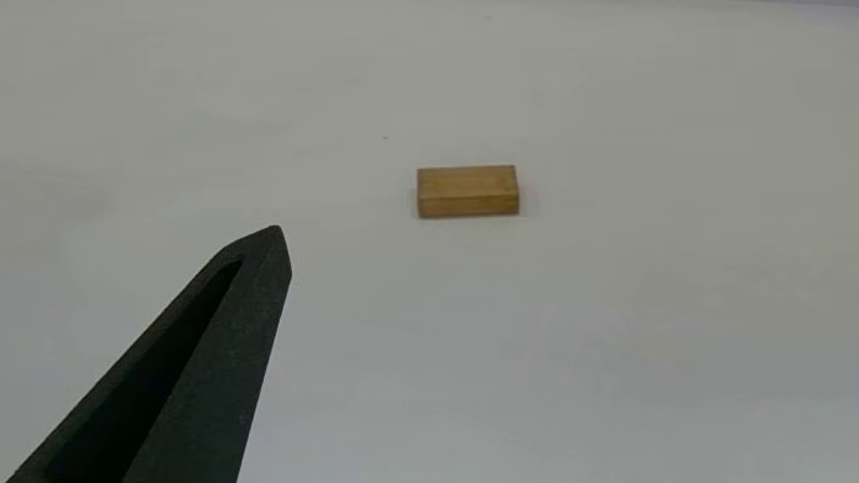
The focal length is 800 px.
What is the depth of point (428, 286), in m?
0.41
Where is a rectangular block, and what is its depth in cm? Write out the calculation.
Position in the image: (466, 191)
Endpoints: (415, 194), (520, 189)
Apparent size = √((520 − 415)² + (194 − 189)²) = 105 px
True size ≈ 5.9 cm
Depth = focal length × true size / apparent size = 800 × 5.9 / 105 = 45.0 cm
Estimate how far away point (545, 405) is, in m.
0.36
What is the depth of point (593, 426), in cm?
35.2
